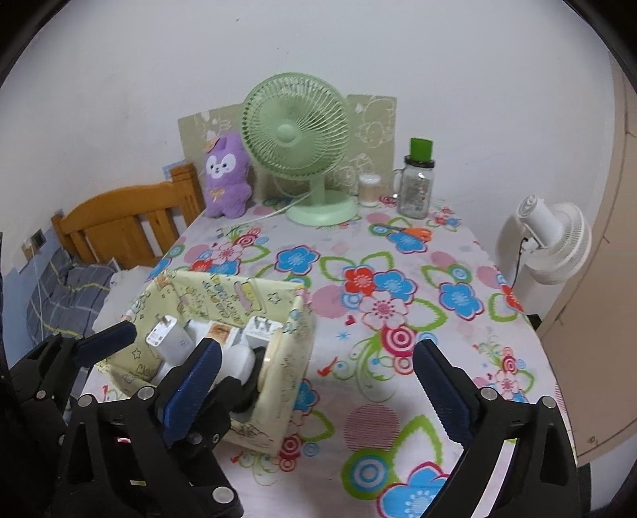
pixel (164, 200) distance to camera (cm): 64
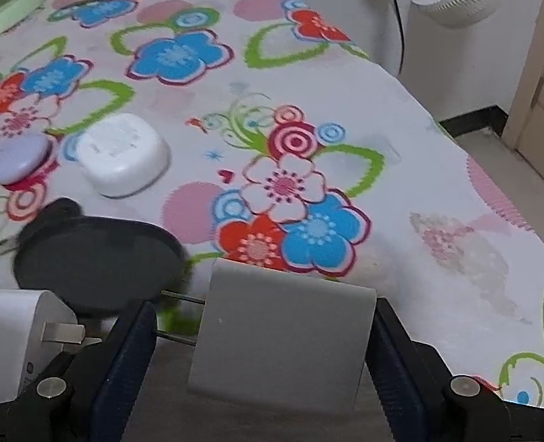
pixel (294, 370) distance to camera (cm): 10
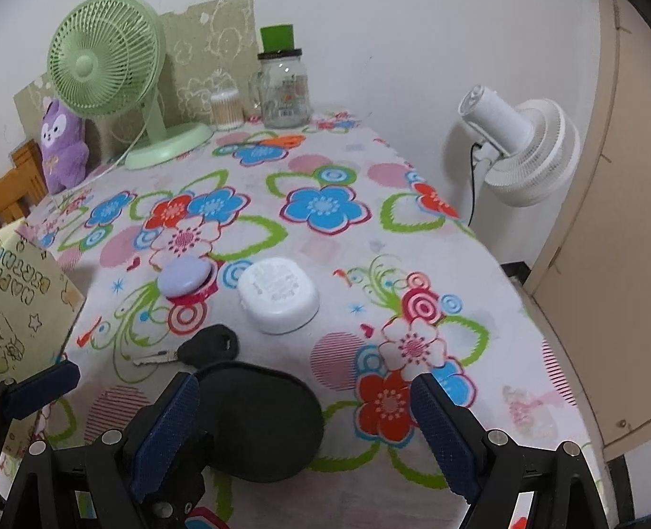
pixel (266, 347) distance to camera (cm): 16
